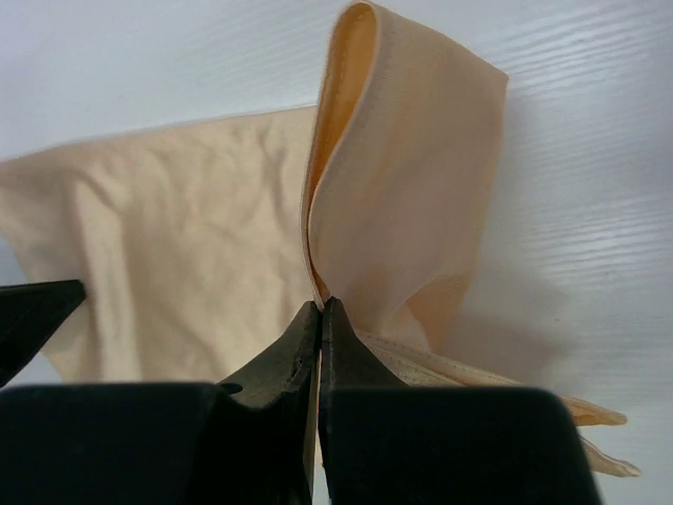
The distance between the lens and the surface at (590, 331) is 21.6 centimeters.
The distance from the camera to the surface at (639, 51) comes out to 17.2 centimeters.
From where the picture was taken, the surface at (43, 163) is about 30.9 centimeters away.
Seen from the camera, the surface at (240, 73) lies at a depth of 23.4 centimeters.
